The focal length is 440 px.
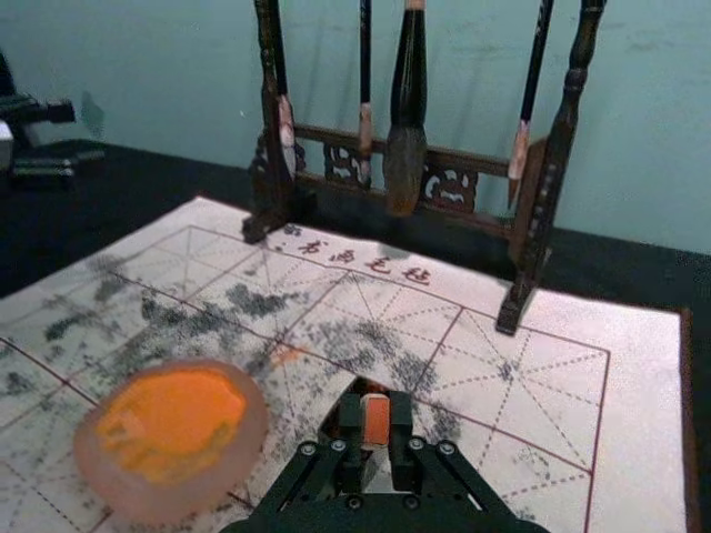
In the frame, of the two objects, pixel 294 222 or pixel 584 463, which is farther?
pixel 294 222

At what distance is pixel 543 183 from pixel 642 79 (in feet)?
0.527

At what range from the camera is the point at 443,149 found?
0.326 m

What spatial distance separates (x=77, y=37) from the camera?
64.6 centimetres

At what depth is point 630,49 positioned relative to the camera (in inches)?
13.52

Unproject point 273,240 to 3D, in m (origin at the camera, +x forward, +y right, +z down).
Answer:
(0.430, -0.078, -0.026)

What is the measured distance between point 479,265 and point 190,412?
0.834ft

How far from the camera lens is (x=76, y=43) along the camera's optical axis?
2.150 ft

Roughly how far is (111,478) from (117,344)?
0.388ft

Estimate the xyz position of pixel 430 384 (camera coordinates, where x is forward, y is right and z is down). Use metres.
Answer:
(0.270, 0.048, 0.073)

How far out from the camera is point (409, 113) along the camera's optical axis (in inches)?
11.75

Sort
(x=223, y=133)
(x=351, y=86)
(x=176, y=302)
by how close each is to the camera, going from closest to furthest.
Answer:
1. (x=176, y=302)
2. (x=351, y=86)
3. (x=223, y=133)

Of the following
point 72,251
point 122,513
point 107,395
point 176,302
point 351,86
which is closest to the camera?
point 122,513

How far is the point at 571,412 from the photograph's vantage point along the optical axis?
249mm

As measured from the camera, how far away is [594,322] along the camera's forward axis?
31.1 cm

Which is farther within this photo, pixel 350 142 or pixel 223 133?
pixel 223 133

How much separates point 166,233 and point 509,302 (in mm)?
340

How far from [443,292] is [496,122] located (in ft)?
0.609

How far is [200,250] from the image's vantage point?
418 mm

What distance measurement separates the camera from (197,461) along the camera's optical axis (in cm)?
22.0

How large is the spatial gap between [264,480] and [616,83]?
1.293 ft

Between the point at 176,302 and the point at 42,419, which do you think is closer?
the point at 42,419

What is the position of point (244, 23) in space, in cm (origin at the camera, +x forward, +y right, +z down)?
(49.8, -12.4, -27.9)
